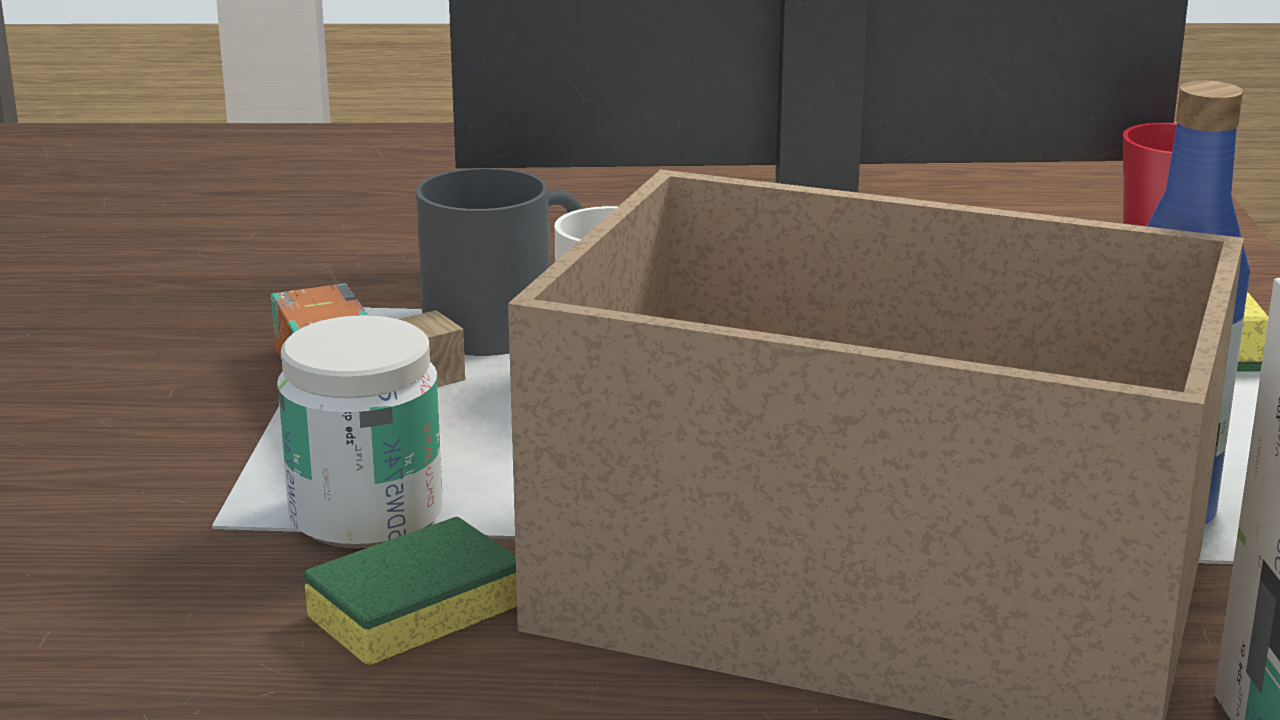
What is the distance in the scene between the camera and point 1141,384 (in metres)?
0.972

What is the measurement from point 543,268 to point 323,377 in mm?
293

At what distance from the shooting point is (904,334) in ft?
3.304

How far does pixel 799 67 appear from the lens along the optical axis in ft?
4.244

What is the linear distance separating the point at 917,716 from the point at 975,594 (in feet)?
0.232

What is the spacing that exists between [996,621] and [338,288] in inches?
21.51

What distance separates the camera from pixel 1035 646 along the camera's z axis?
32.72 inches

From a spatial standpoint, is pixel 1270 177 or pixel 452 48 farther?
pixel 1270 177

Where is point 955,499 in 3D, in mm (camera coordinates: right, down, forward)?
(134, 59, 817)

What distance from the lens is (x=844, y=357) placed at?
81.0 cm

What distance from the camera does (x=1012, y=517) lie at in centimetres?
81.1

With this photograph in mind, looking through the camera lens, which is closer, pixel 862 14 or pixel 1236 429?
pixel 1236 429

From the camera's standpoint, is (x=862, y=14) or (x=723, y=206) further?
(x=862, y=14)

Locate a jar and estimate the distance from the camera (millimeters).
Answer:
(360, 430), 966 millimeters

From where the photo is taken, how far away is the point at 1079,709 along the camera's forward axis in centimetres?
83.6

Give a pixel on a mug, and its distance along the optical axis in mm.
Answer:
(483,247), 1194 mm

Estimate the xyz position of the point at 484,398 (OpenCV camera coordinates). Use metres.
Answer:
(-0.094, 0.023, 1.167)

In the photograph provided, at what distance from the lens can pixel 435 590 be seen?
914mm

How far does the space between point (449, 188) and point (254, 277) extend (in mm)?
184
